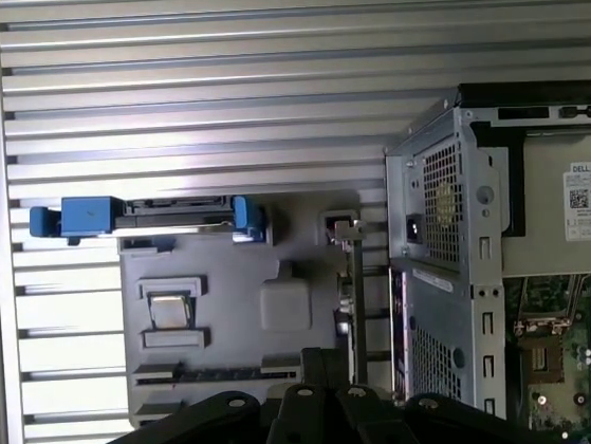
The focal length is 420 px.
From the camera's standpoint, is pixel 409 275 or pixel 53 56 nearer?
pixel 409 275

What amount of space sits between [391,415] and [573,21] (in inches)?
16.96

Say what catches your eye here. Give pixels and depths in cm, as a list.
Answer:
- ram [357, 303]: 30.4 cm

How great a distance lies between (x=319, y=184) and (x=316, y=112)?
0.07 m

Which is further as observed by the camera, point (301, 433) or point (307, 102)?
point (307, 102)

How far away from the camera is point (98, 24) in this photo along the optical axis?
379 mm

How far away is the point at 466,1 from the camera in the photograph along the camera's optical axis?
38.2cm

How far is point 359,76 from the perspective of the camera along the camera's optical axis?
38.2cm

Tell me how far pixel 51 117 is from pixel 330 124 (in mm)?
254

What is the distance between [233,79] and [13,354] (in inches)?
12.64

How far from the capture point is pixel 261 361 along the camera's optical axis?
370 mm

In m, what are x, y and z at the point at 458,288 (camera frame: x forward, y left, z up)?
(0.224, -0.087, -0.036)

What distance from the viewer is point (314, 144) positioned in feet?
1.25

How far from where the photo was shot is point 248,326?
370mm

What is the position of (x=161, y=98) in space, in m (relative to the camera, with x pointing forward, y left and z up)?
(0.379, 0.122, 0.111)

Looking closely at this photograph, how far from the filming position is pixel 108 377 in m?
0.37

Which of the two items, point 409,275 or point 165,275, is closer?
point 409,275

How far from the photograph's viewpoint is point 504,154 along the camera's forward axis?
21.2cm
